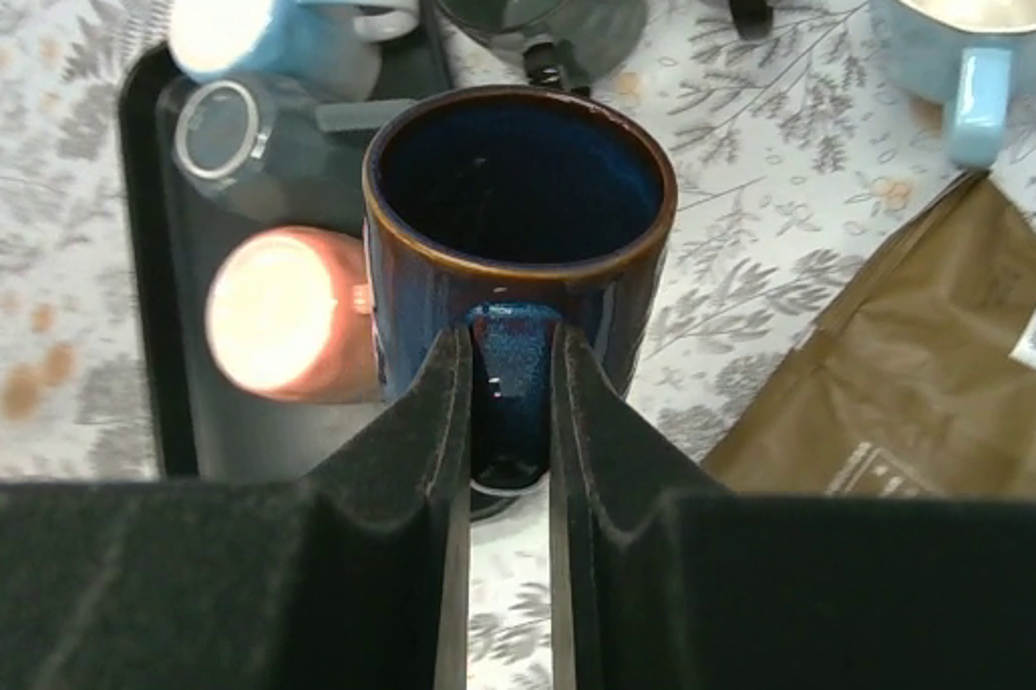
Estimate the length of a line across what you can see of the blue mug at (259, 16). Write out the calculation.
Actual size ~ 12.4 cm
Endpoints: (171, 4), (398, 37)
Size in the image = sqrt((398 - 171)**2 + (37 - 4)**2) = 229 px
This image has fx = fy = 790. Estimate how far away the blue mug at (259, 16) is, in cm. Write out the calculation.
Depth = focal length * actual size / size in the image = 790 * 12.4 / 229 = 42.8 cm
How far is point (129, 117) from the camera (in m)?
0.528
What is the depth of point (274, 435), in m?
0.461
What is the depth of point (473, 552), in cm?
40.3
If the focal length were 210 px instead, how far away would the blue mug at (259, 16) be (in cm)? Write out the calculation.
Depth = focal length * actual size / size in the image = 210 * 12.4 / 229 = 11.4 cm
